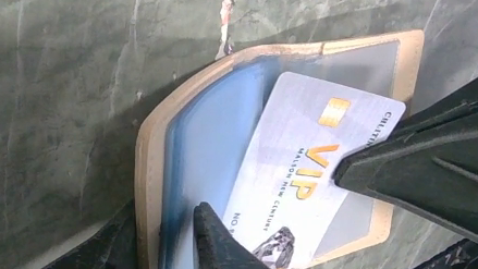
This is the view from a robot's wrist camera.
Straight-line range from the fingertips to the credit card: 7 centimetres.
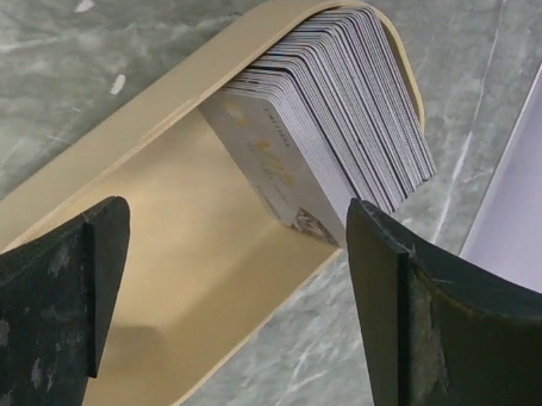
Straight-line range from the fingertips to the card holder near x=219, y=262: 10 centimetres.
